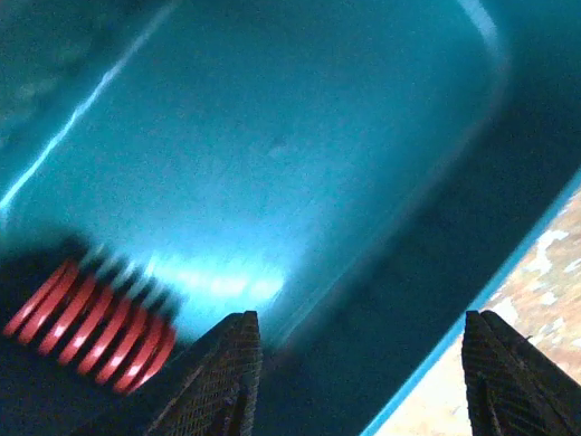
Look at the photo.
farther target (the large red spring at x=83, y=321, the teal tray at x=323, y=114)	The teal tray.
